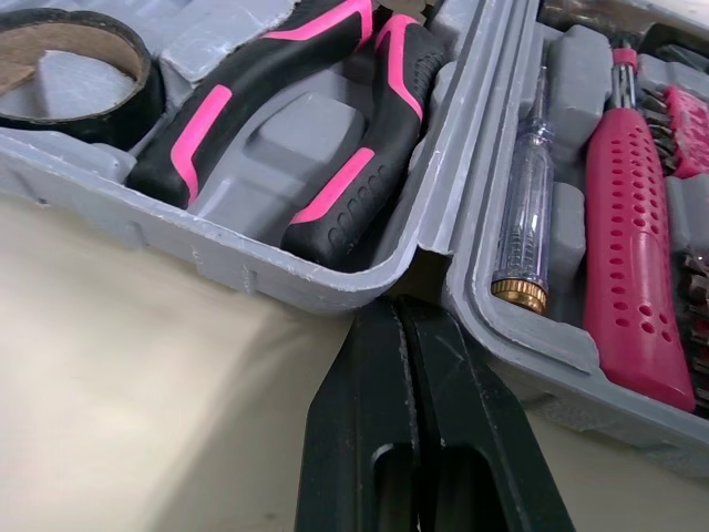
Would you say the spot at pixel column 443, row 345 or the spot at pixel column 230, row 89 is farther from the camera? Answer in JSON.

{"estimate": "spot at pixel column 230, row 89"}

How far away does the pink screwdriver @ column 636, row 222 sit from the point where this was shot? Use centimeters. Roughly is fine. Answer in JSON.

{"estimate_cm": 11}

Find the depth of the spot at pixel column 441, row 142. Use centimeters. Roughly is fine. Answer in JSON.

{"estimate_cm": 11}

Is the spot at pixel column 671, row 112 in front of the spot at pixel column 452, row 361, as seen from the camera? Answer in JSON.

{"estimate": false}

Compute the depth of the spot at pixel column 482, row 375 in camera coordinates. Use centimeters. Roughly is fine. Answer in JSON.

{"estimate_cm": 7}

